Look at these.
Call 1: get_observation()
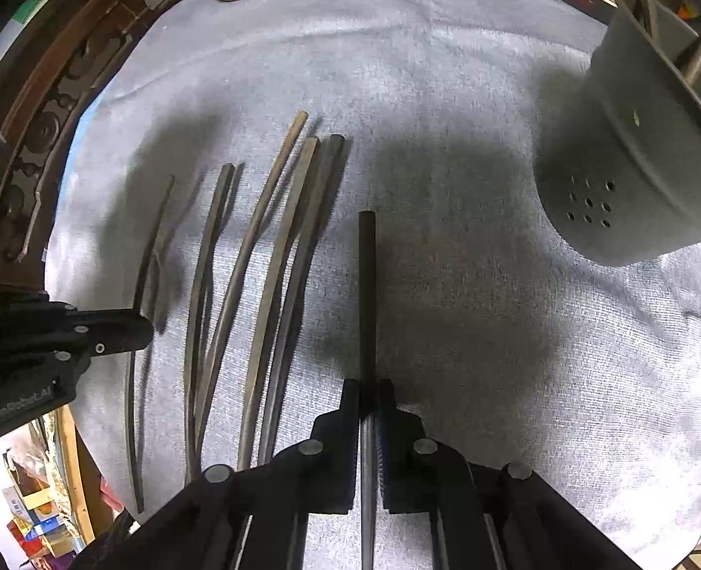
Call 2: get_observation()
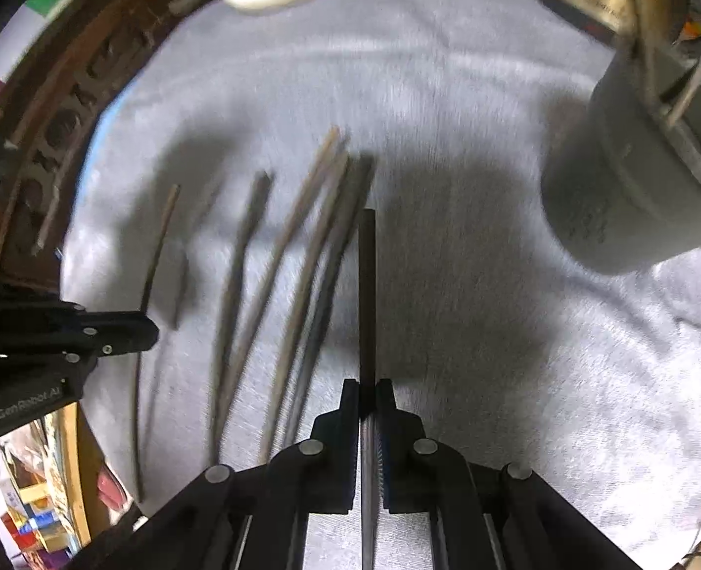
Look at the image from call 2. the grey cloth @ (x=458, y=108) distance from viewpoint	155 millimeters
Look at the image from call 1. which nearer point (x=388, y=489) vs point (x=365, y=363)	point (x=388, y=489)
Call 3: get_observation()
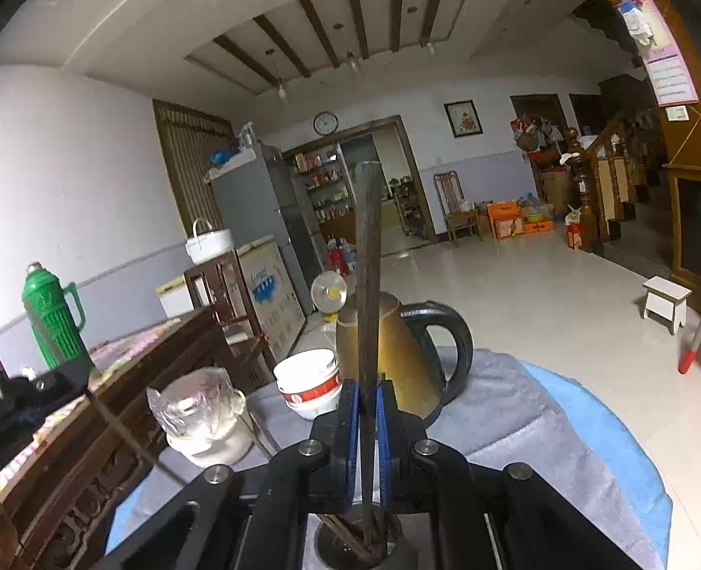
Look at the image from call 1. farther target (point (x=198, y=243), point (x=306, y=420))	point (x=198, y=243)
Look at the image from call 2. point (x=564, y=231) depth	127 millimeters
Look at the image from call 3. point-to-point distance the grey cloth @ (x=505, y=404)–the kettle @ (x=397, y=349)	207 millimeters
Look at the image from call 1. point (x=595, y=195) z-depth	77 millimeters
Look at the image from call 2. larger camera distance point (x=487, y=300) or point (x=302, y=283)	point (x=302, y=283)
